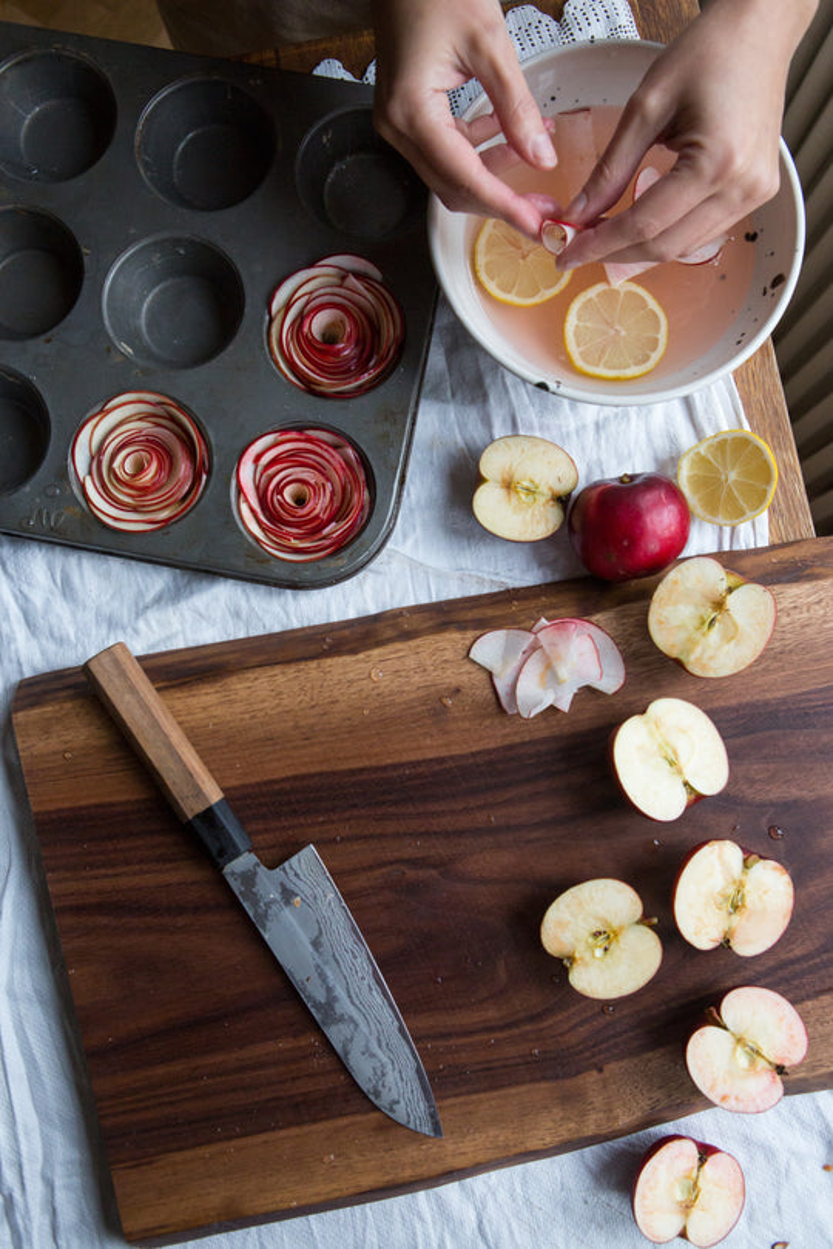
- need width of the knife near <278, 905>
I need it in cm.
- Approximately 4.5 cm.
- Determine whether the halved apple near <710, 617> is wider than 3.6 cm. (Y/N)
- Y
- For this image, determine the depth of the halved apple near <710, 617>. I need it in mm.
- Looks like 655 mm.
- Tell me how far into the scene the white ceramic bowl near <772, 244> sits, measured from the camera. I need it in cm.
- About 63.9 cm.
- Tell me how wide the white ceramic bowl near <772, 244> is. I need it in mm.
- Somewhere near 187 mm.
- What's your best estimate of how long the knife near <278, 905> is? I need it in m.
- Somewhere around 0.299 m.
